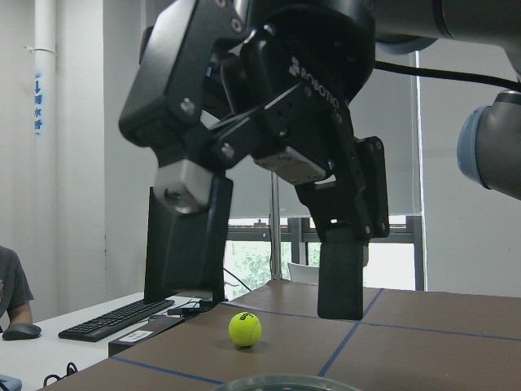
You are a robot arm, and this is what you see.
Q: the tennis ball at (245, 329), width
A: 2.6 inches wide.
